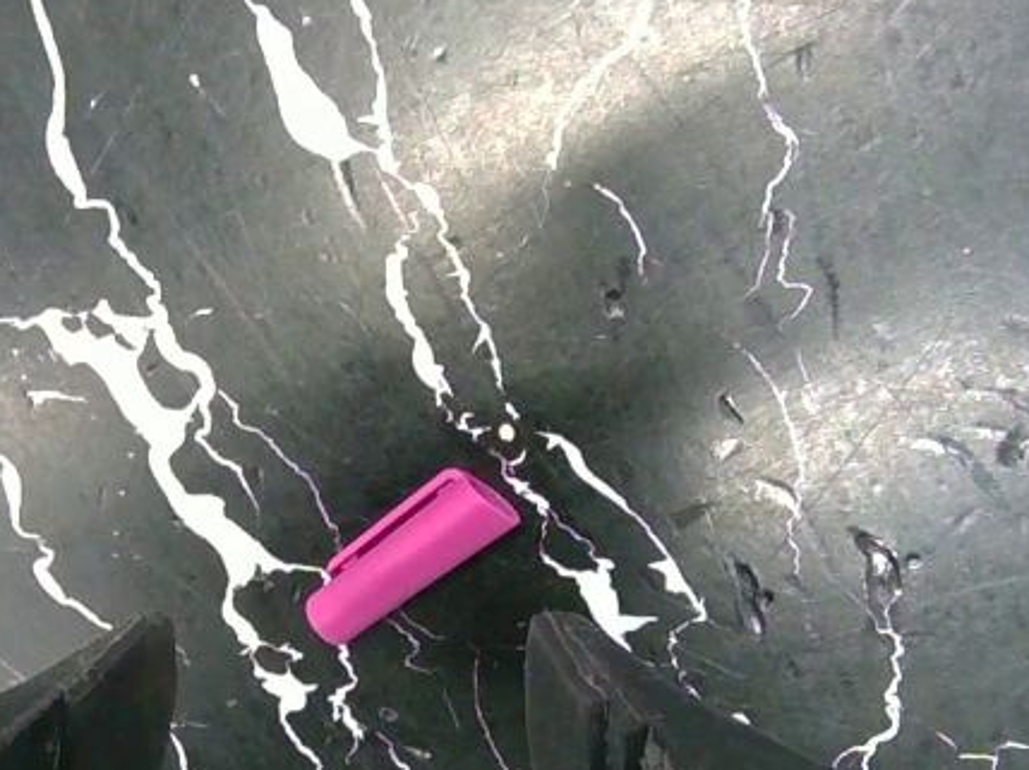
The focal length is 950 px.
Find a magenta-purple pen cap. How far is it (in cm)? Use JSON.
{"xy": [454, 516], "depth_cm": 16.0}
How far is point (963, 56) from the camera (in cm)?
13.4
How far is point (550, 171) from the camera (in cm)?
14.9
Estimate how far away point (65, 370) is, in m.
0.176
